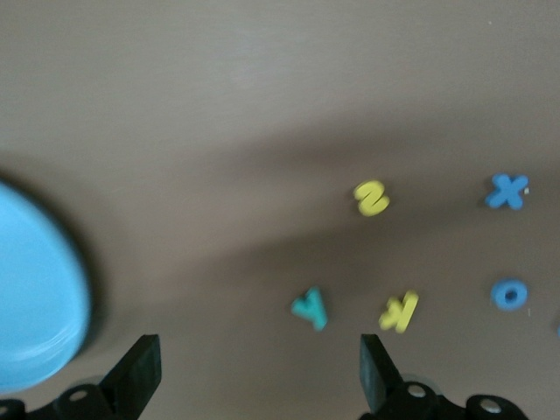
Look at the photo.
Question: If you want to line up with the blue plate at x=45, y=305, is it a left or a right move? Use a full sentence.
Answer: Horizontally, the blue plate is offset from the gripper to the left.

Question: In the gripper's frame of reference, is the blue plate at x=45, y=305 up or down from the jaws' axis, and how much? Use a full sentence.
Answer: In the gripper's own frame, the vertical correction needed to align with the blue plate at x=45, y=305 is 0.025 m down.

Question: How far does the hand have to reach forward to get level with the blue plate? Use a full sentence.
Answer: Depth-wise, along the approach, the blue plate lies in front of the fingers by 0.115 m.

